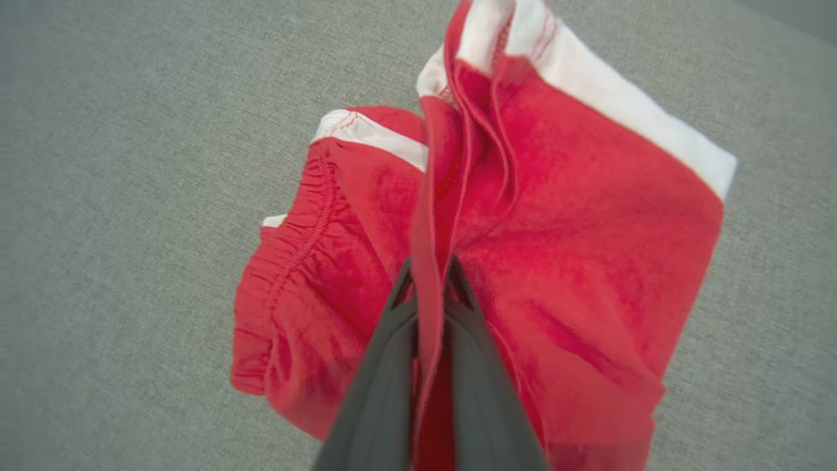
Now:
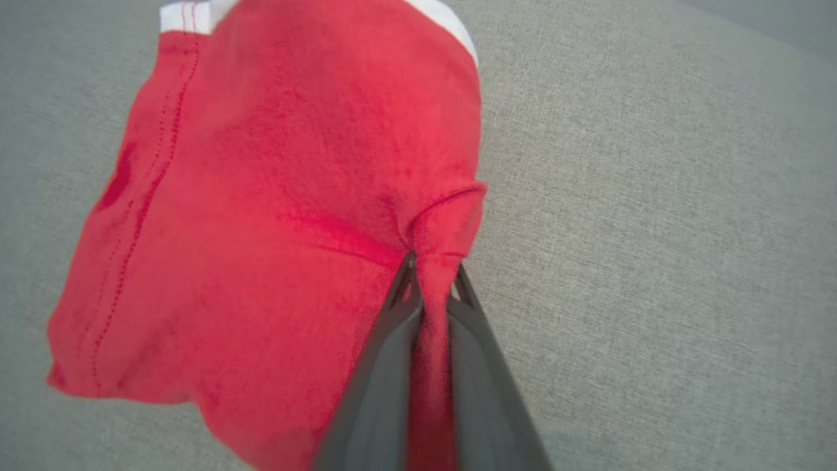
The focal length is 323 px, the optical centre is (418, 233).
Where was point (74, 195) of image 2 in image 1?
[196, 278]
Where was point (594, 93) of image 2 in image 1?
[751, 190]
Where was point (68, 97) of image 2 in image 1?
[178, 163]
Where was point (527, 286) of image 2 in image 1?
[664, 417]
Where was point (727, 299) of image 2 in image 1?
out of view
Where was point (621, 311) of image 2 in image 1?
[754, 445]
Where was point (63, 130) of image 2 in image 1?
[177, 202]
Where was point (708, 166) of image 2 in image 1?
out of view
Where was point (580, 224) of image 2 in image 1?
[725, 351]
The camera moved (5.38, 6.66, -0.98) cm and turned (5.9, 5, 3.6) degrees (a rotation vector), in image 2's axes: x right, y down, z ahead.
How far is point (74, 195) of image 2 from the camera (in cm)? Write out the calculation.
Match in image 1: (196, 278)
Lens distortion: too large to triangulate
Depth by eye ≈ 16.0 cm
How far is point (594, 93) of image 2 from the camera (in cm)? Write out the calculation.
Match in image 1: (751, 190)
Lens distortion: too large to triangulate
Depth by eye ≈ 18.6 cm
